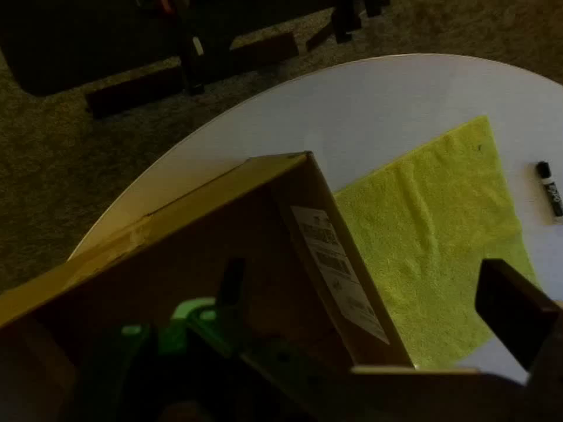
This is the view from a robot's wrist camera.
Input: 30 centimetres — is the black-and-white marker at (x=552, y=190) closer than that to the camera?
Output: No.
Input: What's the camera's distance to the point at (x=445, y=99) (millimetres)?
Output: 673 millimetres.
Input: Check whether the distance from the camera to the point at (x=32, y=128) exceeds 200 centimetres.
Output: No.
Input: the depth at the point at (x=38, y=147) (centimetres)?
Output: 124.2 centimetres.
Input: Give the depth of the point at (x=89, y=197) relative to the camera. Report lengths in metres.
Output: 1.280 metres.
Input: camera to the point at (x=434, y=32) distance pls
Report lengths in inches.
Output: 58.3 inches.
